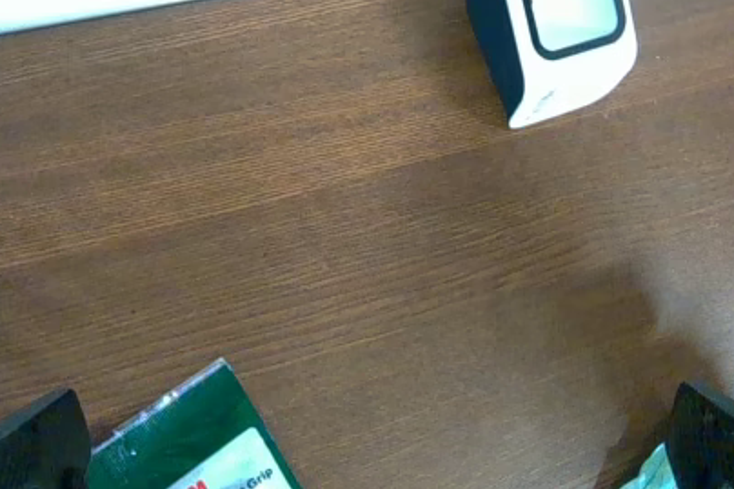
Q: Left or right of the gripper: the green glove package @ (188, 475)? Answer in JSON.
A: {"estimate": "left"}
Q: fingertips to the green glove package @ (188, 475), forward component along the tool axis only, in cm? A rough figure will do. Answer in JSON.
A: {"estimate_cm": 16}
